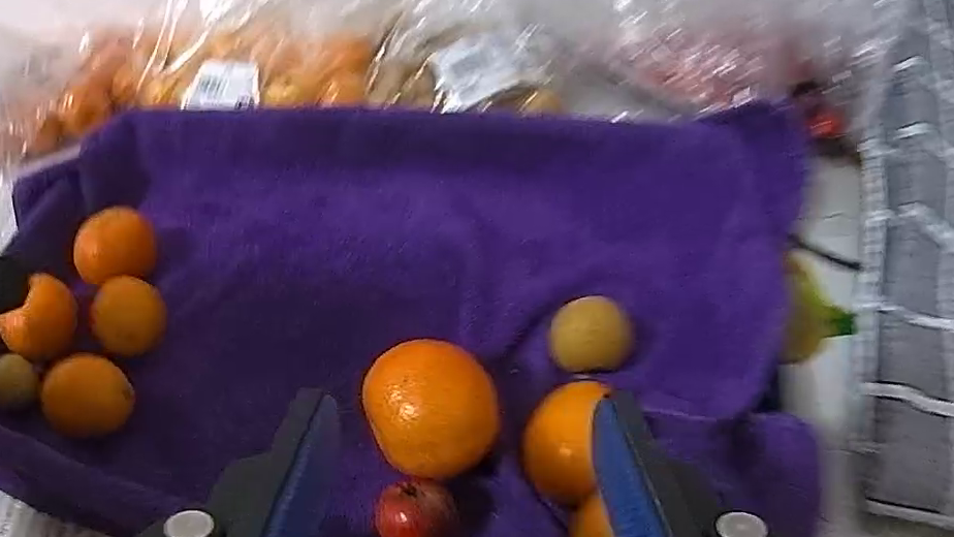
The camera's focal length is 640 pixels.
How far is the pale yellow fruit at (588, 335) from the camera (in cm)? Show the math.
Real size: about 3.0 cm
Opposite edges: (547, 335), (634, 335)
Apparent size = 634 - 547 = 87 px
Distance from the camera = focal length * real size / apparent size = 640 * 3.0 / 87 = 22.1 cm
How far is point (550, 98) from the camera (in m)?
0.31
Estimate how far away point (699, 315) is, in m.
0.23
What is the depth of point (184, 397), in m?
0.22
